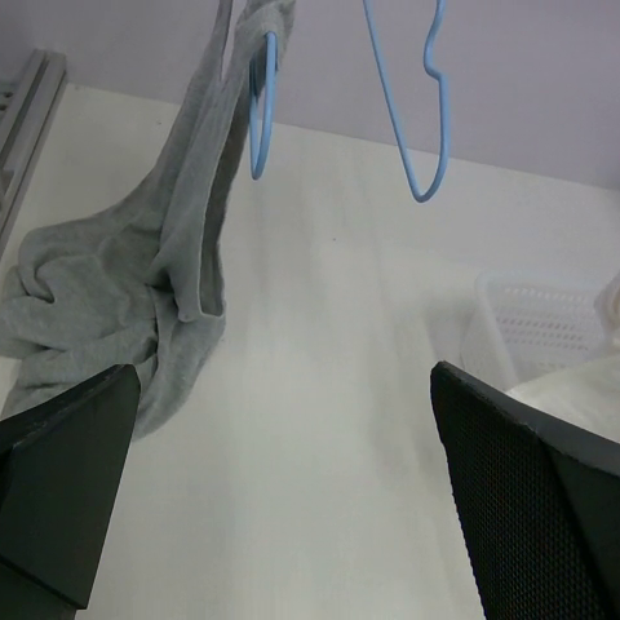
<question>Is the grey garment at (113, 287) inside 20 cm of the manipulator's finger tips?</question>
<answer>no</answer>
